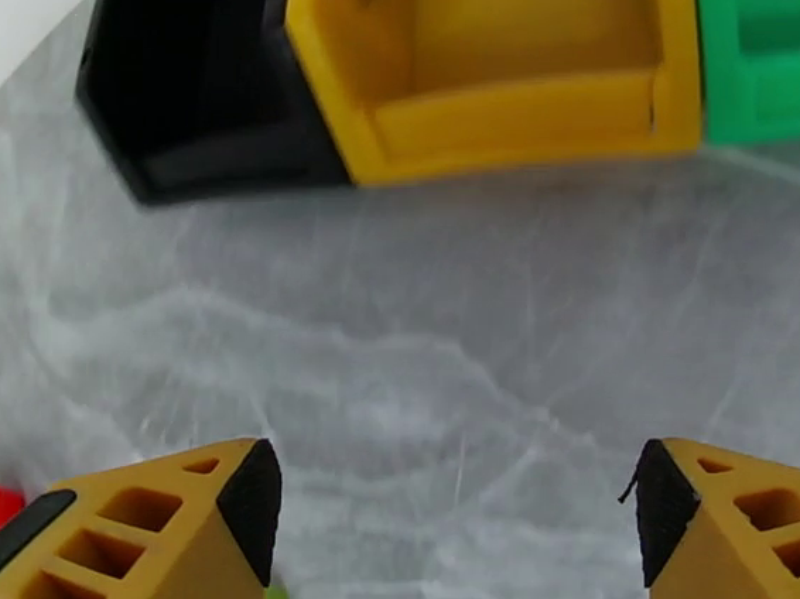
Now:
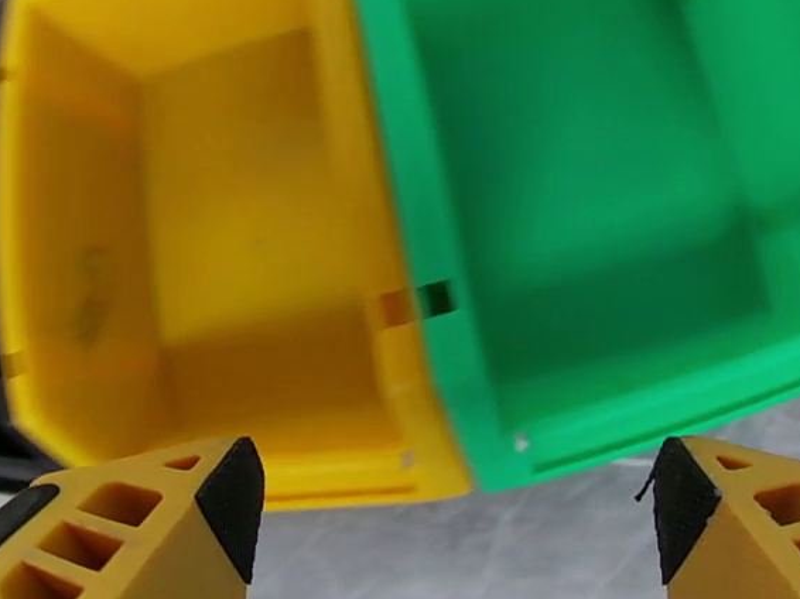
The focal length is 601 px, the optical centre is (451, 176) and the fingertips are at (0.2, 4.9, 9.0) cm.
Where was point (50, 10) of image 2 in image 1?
out of view
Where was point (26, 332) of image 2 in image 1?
out of view
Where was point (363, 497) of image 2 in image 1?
[600, 144]
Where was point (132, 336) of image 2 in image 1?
[391, 28]
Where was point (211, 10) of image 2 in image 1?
out of view
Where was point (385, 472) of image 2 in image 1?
[629, 105]
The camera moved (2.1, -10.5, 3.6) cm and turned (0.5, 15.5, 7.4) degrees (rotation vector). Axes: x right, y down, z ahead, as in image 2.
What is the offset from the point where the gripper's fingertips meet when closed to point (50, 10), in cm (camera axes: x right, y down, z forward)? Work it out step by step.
Match in image 1: out of view, so can't triangulate
Depth by eye ≈ 15.8 cm
Right of the camera ≈ -13.4 cm
Down from the camera ≈ -5.5 cm
From the fingertips = (right, down, depth) − fingertips = (-13.4, -5.5, 15.8) − (0.2, 4.9, 9.0) = (-13.6, -10.4, 6.8) cm
Would the fingertips close on that exact spot? no
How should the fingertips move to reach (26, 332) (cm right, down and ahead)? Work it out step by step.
Match in image 1: out of view, so can't triangulate
Depth by eye ≈ 12.8 cm
Right of the camera ≈ -11.8 cm
Down from the camera ≈ 4.3 cm
From the fingertips = (right, down, depth) − fingertips = (-11.8, 4.3, 12.8) − (0.2, 4.9, 9.0) = (-12.0, -0.6, 3.8) cm
Would the fingertips close on that exact spot? no
